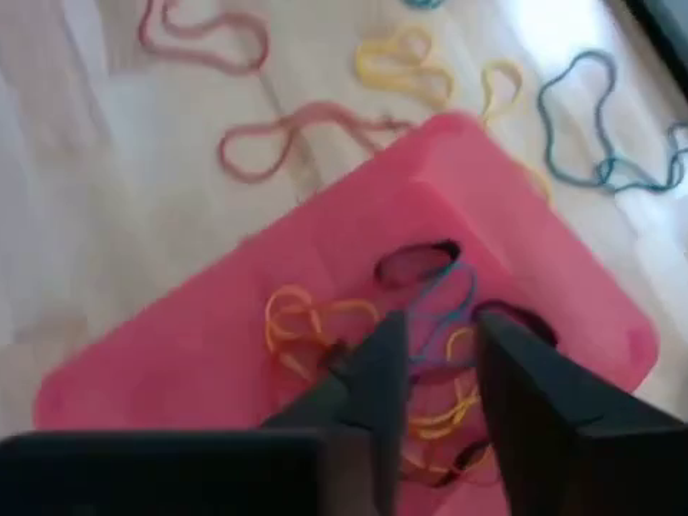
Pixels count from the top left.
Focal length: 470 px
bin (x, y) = (165, 357)
